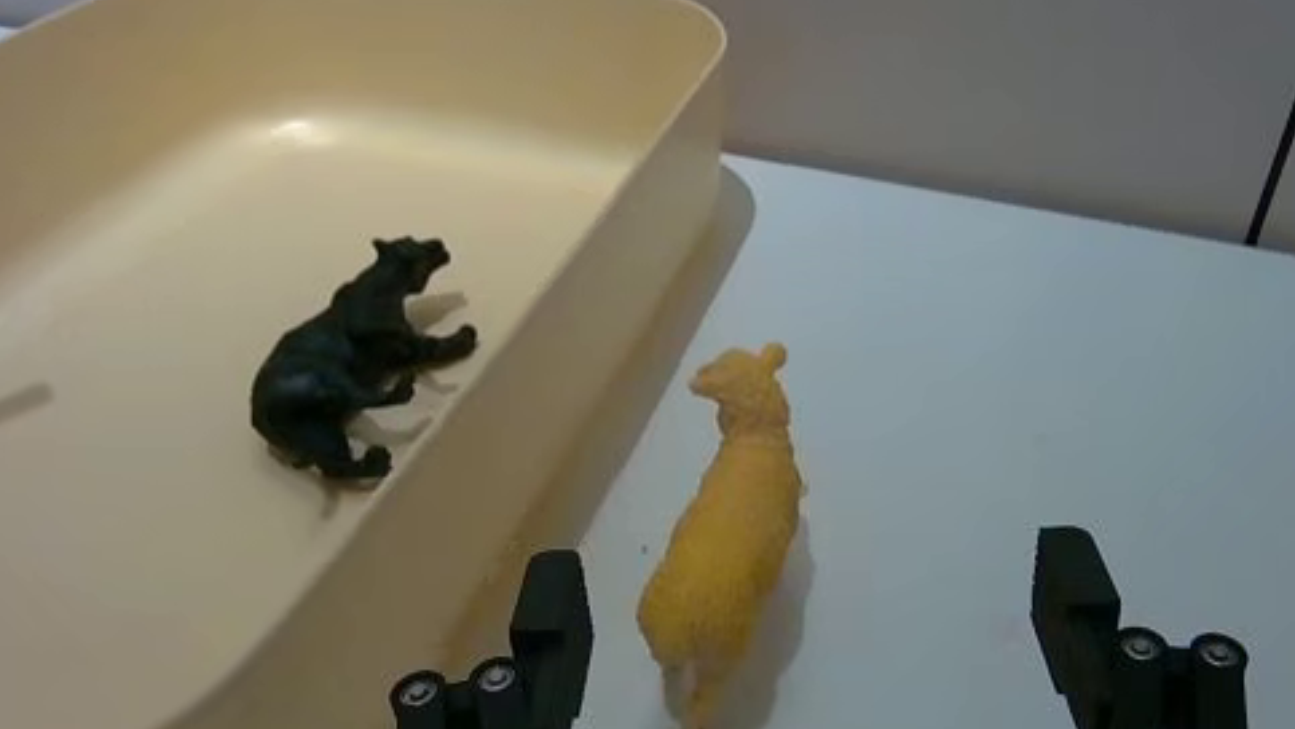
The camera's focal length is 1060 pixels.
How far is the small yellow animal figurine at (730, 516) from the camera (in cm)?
27.2
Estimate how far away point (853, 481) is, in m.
0.34
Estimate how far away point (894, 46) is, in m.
0.44
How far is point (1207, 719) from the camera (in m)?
0.14
